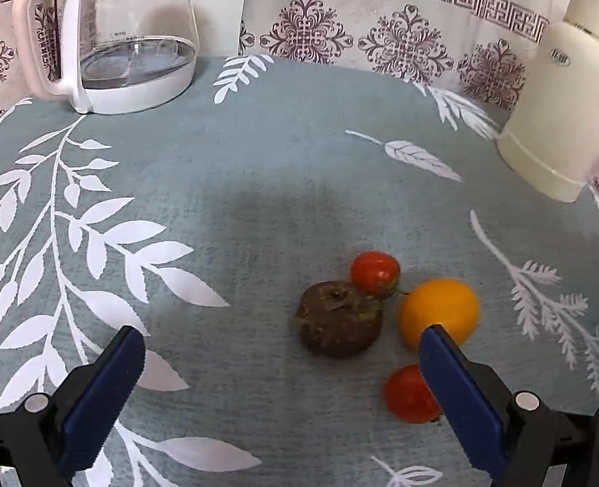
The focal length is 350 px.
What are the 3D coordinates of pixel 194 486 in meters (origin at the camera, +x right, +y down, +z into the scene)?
(-0.040, 0.099, 0.111)

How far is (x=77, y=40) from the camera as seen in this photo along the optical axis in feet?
0.756

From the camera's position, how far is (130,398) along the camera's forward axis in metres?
0.130

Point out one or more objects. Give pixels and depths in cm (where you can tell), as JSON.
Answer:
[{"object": "cream flask", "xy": [571, 89]}, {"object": "small red tomato", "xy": [374, 273], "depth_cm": 17.7}, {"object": "round table", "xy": [226, 179], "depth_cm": 23.8}, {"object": "dark brown wrinkled fruit", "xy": [339, 319], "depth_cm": 15.6}, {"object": "glass kettle", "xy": [124, 32]}, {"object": "orange", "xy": [439, 312], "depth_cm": 15.5}]

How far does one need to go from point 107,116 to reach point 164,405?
0.280m

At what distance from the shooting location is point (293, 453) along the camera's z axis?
0.128 m

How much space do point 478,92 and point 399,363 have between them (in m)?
0.546

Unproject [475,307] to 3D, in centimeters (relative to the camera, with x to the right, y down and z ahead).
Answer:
(9.1, 3.3, 16.1)

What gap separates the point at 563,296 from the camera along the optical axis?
0.207 meters

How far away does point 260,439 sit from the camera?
0.428 feet

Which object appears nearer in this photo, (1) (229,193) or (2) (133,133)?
(1) (229,193)

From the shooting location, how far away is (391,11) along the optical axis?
16.30 inches

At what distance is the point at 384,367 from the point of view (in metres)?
0.162

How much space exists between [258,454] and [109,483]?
0.065 m

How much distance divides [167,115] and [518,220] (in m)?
0.332

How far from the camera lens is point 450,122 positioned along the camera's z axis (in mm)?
377

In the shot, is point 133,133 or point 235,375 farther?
point 133,133

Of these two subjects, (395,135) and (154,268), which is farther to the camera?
(395,135)
